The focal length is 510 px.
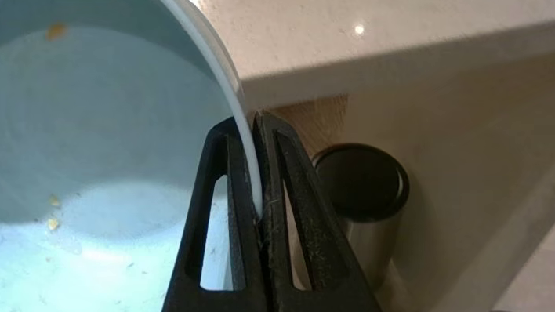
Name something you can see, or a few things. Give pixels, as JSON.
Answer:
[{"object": "dish", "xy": [4, 141]}]

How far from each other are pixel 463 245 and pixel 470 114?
9.89 inches

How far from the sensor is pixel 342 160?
42.91 inches

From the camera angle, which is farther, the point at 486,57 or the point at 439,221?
the point at 439,221

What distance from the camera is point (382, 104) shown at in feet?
3.842

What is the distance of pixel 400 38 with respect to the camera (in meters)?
0.458

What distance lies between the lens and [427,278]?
1120 mm

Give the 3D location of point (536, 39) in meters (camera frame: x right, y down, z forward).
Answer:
(0.233, -0.106, 0.494)

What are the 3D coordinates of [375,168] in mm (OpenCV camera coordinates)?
(196, 25, 1079)

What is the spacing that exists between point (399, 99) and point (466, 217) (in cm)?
28.3

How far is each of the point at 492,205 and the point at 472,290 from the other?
0.200m

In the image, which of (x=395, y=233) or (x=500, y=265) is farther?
(x=395, y=233)

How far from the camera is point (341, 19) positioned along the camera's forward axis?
47.8 centimetres

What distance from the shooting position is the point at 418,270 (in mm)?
1150

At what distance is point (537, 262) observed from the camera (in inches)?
50.84

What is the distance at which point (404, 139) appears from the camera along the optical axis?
1.088 metres

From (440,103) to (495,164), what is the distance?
0.162 m
